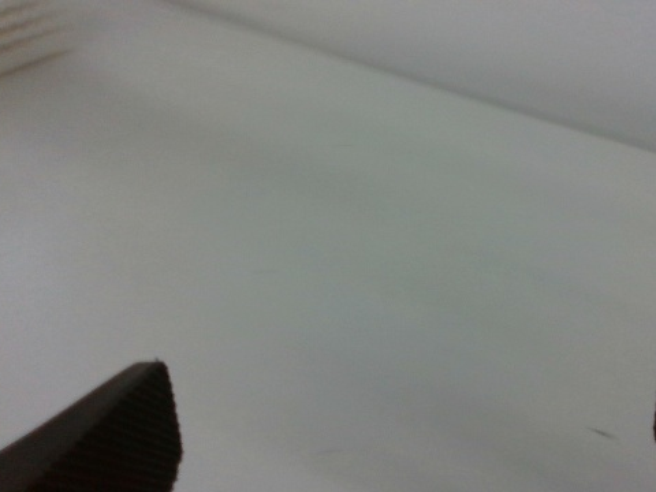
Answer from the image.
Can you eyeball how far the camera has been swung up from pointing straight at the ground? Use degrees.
49
